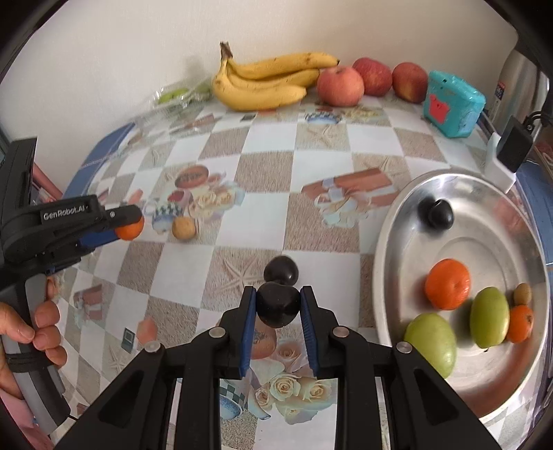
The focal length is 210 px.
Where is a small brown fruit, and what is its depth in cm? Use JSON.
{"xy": [184, 228], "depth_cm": 19.4}
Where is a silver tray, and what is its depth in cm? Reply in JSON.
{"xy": [408, 221], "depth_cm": 15.6}
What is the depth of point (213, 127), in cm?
29.8
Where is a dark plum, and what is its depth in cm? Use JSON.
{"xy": [277, 307], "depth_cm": 10.8}
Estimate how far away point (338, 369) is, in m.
0.065
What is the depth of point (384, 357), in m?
0.065
